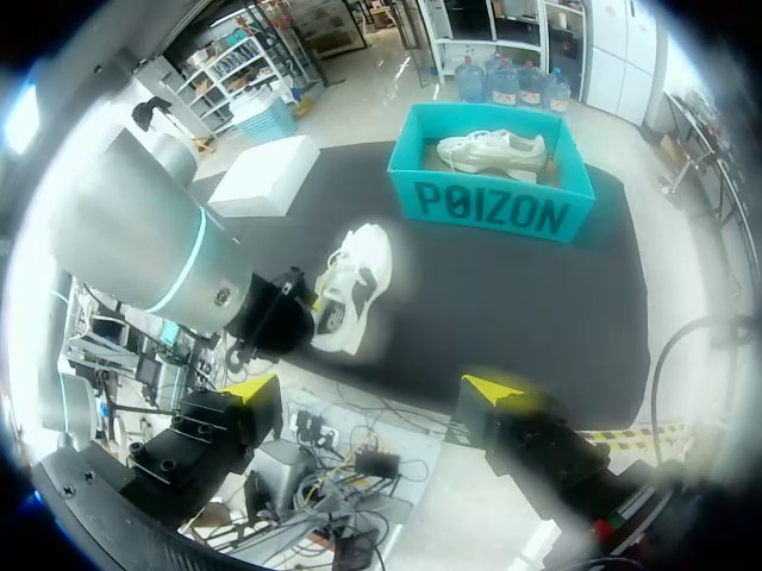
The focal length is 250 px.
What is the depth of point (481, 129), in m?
0.524
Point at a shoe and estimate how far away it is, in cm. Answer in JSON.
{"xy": [358, 274], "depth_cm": 48.5}
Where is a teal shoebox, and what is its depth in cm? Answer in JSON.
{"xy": [482, 201], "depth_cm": 43.3}
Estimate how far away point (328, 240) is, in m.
0.629
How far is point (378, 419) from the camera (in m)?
1.059
